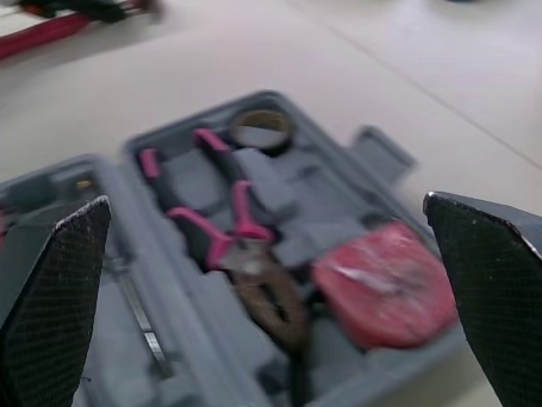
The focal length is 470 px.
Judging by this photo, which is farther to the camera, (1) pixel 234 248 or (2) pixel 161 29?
(2) pixel 161 29

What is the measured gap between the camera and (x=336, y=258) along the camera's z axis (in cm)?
23.3

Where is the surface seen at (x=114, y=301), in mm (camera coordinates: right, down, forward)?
(-76, 47, 222)

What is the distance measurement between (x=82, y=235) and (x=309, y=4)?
44.4 cm

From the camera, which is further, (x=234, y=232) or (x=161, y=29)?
(x=161, y=29)

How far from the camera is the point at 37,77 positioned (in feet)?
1.243

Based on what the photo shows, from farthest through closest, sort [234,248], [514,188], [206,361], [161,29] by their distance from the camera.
[161,29]
[514,188]
[234,248]
[206,361]

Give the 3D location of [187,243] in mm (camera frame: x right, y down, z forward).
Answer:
(-45, 21, 246)

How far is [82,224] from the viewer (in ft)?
0.272

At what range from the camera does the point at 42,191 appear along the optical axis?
0.894ft

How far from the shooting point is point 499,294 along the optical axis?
0.079m

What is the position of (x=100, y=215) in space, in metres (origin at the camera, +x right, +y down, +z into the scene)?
(-0.036, 0.003, 0.095)

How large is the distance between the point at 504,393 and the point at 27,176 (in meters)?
0.267

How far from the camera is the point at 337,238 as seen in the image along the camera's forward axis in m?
0.245

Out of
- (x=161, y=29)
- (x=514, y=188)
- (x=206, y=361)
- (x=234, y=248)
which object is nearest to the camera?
(x=206, y=361)

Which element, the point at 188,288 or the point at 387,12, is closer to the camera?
the point at 188,288

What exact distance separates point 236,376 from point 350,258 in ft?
0.256

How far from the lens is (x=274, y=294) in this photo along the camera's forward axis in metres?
0.223

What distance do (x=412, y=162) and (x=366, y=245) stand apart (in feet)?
0.187

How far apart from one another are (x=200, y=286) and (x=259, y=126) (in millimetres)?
134

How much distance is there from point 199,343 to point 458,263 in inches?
5.44

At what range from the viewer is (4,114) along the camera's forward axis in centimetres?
34.6

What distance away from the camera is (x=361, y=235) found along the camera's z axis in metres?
0.247
